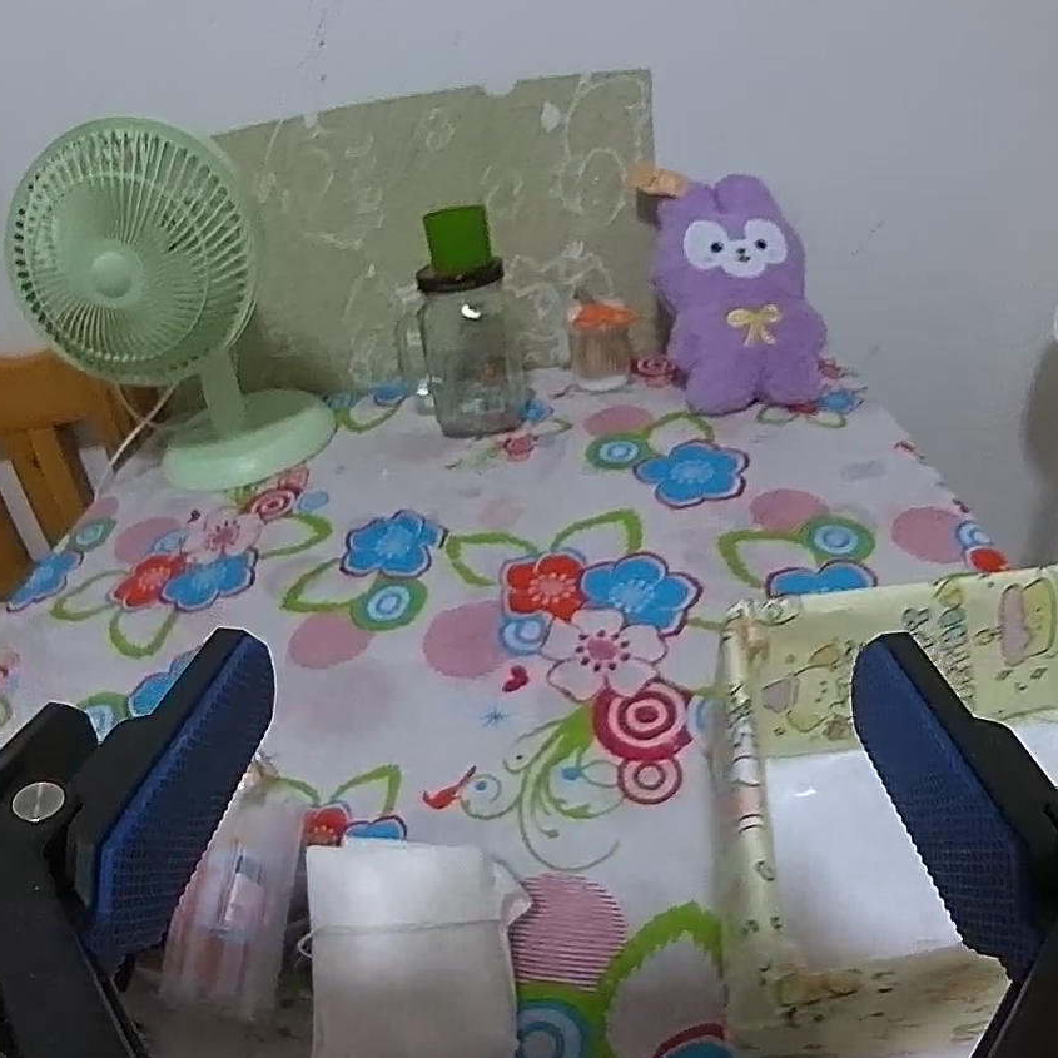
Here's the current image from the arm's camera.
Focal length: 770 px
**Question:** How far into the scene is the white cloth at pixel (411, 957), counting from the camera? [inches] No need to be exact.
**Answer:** 8

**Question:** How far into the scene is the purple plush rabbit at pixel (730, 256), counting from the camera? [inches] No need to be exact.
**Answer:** 25

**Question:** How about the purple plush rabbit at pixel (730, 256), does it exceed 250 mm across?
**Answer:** No.

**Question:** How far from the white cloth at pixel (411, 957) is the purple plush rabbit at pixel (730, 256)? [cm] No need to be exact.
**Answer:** 56

